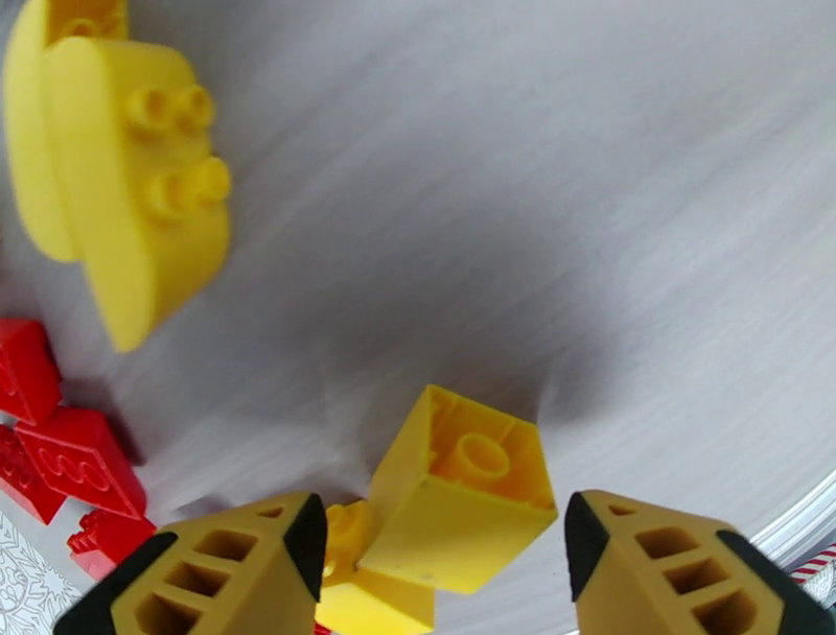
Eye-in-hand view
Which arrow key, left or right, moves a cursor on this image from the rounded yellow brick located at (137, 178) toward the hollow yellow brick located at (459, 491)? Right.
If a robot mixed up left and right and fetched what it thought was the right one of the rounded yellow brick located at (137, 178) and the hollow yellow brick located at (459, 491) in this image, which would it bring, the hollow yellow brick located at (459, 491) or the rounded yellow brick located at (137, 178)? The rounded yellow brick.
